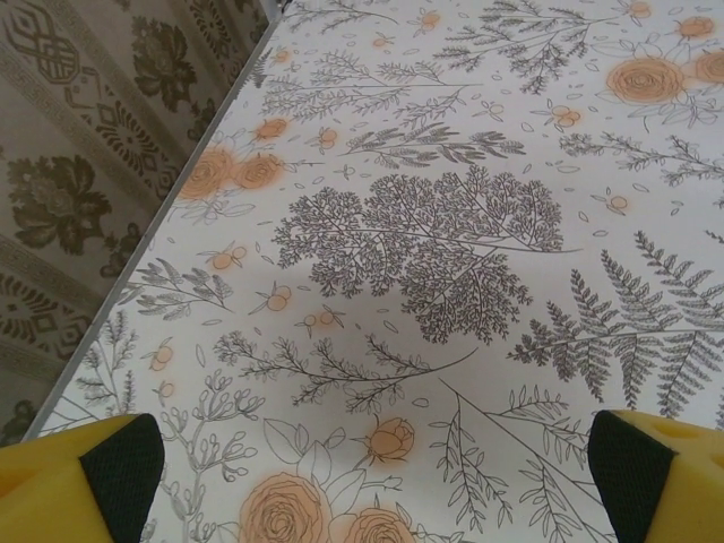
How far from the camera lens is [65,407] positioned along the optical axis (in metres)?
0.231

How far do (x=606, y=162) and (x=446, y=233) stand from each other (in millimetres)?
95

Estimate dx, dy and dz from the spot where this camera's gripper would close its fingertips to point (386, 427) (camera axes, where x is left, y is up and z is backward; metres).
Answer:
(-0.007, -0.033, -0.098)

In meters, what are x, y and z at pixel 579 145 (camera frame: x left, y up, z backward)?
(-0.119, 0.071, -0.244)

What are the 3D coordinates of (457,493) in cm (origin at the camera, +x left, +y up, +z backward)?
(-3.6, -8.8, -17.4)

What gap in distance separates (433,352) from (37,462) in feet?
0.520

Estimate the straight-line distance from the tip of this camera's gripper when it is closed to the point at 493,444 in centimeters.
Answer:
10.6

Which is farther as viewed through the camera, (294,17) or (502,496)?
(294,17)

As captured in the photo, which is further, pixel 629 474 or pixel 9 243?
pixel 9 243

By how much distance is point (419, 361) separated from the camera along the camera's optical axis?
203mm

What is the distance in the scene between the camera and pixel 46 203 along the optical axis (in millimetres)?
279

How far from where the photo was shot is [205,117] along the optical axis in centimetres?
39.8

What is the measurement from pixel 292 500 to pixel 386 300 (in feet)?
0.326

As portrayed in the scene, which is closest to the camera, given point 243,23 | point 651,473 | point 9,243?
point 651,473

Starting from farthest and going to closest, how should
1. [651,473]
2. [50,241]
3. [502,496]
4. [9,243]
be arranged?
[50,241] → [9,243] → [502,496] → [651,473]

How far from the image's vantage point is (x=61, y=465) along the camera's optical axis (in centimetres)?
6.8

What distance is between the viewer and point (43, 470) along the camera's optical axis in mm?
68

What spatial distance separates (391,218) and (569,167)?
100 millimetres

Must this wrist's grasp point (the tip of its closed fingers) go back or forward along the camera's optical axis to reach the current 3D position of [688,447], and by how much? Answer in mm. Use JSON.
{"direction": "back", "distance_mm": 23}

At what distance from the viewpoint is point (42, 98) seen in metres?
0.268

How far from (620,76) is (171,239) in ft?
0.961

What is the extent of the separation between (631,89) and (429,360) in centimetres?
20.2

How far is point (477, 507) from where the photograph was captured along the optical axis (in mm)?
170

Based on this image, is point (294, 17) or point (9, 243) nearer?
point (9, 243)

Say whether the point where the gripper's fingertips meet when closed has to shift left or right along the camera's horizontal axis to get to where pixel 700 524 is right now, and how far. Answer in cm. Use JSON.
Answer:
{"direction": "right", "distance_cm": 4.7}

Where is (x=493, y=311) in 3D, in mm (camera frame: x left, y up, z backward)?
(-60, -19, -208)

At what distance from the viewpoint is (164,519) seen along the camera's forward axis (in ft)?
0.631
